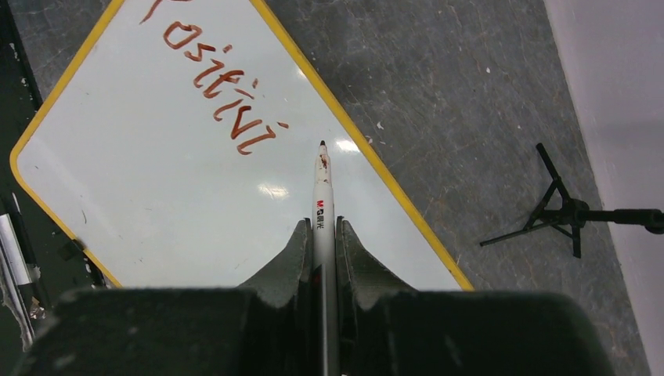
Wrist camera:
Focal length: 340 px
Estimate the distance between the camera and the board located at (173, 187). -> 264 mm
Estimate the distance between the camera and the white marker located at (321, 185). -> 157 mm
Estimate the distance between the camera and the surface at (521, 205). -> 502 mm
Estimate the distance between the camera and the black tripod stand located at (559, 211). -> 458 mm
